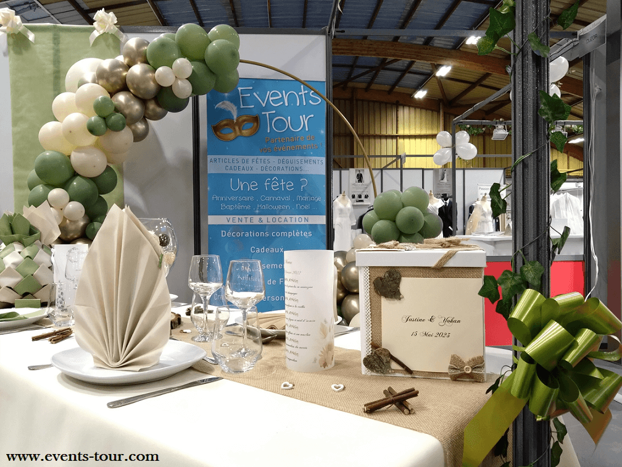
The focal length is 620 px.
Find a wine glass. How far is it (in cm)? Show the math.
Pixel: (205, 290)
Edge pixels: (202, 341), (206, 254)
Span in pixels = √((206 - 202)² + (341 - 254)²) = 87 px
True span ≈ 18.7 cm
Depth = focal length × true span / span in pixels = 620 × 18.7 / 87 = 133.3 cm
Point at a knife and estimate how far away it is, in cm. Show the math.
Pixel: (160, 392)
Edge pixels: (107, 404), (221, 377)
Span in pixels = √((221 - 107)² + (404 - 377)²) = 117 px
True span ≈ 18.7 cm
Depth = focal length × true span / span in pixels = 620 × 18.7 / 117 = 99.1 cm
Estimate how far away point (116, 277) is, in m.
1.138
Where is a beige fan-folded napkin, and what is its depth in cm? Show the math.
Pixel: (123, 296)
Edge pixels: (124, 209), (124, 369)
Span in pixels = 369 - 209 = 160 px
True span ≈ 29.2 cm
Depth = focal length × true span / span in pixels = 620 × 29.2 / 160 = 113.2 cm
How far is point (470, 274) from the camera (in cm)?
105.7
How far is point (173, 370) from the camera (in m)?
1.083
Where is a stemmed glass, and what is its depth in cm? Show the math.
Pixel: (244, 292)
Edge pixels: (244, 259), (244, 357)
Span in pixels = 357 - 259 = 98 px
True span ≈ 17.9 cm
Depth = focal length × true span / span in pixels = 620 × 17.9 / 98 = 113.2 cm
